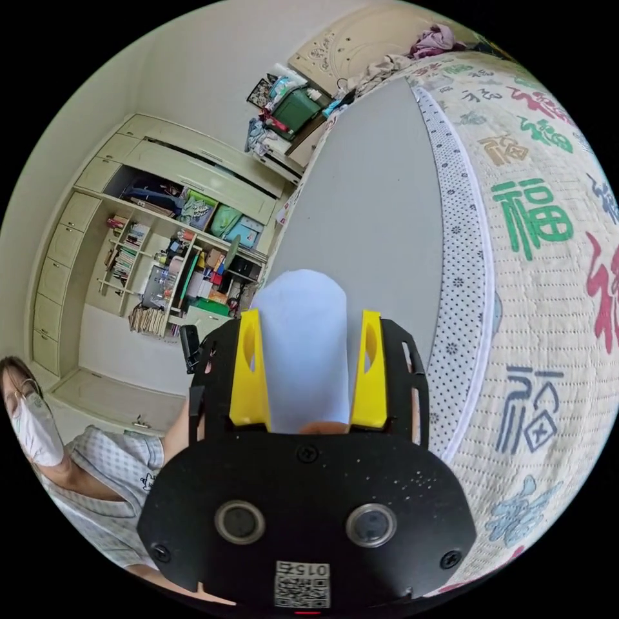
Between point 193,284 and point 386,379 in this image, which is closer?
point 386,379

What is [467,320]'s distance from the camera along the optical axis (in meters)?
0.145

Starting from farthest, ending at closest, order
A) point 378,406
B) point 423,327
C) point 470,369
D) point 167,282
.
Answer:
point 167,282
point 423,327
point 470,369
point 378,406

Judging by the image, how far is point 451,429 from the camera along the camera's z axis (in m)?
0.125

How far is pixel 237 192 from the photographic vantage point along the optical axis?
211.2cm

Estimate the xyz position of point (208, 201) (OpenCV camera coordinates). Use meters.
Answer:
(-1.389, -1.528, 1.940)

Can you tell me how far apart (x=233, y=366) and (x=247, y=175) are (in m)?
3.019

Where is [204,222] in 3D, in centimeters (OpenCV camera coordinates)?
(-142.1, -123.4, 199.0)

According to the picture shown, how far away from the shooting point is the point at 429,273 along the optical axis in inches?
7.63

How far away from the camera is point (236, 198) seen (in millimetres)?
2116

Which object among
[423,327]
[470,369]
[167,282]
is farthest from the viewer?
[167,282]

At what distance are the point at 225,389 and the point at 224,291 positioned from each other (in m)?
2.873

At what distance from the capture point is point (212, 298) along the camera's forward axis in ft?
7.960

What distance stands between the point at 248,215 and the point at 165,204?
118.4 centimetres

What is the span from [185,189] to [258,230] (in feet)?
4.010

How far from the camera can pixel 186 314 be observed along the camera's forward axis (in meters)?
2.010

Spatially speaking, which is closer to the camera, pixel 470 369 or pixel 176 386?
pixel 470 369

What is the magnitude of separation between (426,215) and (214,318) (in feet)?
8.275

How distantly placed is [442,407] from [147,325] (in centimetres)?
270.9

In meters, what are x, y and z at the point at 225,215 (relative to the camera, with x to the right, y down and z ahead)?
(-1.179, -1.374, 2.121)

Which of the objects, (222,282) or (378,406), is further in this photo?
(222,282)

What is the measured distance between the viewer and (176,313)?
6.569 ft

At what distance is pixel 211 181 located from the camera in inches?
73.24
